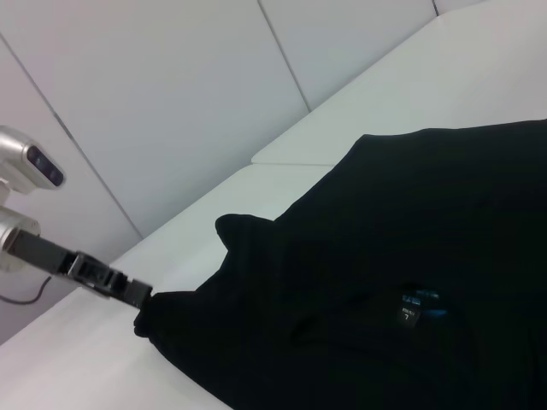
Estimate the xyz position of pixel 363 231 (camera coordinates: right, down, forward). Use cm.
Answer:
(8.4, 2.5, 51.1)

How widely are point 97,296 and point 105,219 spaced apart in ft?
0.572

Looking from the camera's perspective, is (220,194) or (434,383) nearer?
(434,383)

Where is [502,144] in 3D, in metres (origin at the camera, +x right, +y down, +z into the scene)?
(0.228, -0.063, 0.531)

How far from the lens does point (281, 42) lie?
95.7 cm

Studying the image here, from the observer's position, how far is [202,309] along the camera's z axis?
0.522 m

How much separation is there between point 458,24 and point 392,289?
774 mm

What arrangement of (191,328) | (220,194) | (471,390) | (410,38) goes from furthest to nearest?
(410,38) > (220,194) > (191,328) > (471,390)

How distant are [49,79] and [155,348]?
18.85 inches

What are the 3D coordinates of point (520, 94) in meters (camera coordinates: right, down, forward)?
(0.286, -0.132, 0.619)

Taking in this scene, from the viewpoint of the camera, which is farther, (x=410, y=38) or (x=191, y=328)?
(x=410, y=38)

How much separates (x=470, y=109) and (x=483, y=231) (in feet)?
0.886

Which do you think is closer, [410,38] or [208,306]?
[208,306]

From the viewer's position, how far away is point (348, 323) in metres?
0.408

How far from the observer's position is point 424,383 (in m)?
0.326

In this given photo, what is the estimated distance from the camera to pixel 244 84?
0.933m

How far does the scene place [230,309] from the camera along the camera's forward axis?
19.75 inches

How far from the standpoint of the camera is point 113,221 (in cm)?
85.3

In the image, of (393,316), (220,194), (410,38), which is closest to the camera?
(393,316)

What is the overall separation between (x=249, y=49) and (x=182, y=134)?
0.197m

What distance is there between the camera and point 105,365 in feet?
1.776

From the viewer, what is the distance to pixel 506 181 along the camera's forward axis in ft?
1.554
